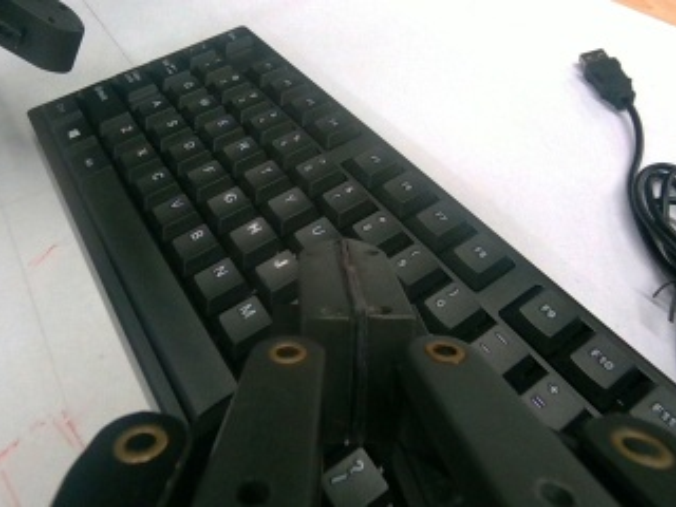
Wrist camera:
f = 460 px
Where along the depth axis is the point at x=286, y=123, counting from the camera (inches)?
Roughly 7.9 in.
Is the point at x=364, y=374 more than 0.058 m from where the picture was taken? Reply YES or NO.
YES
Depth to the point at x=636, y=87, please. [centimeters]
That's 26.2 cm.
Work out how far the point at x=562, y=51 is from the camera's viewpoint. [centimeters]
About 28.2 cm from the camera.
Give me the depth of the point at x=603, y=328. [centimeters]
Depth: 14.6 cm.
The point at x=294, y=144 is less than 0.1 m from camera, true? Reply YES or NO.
NO
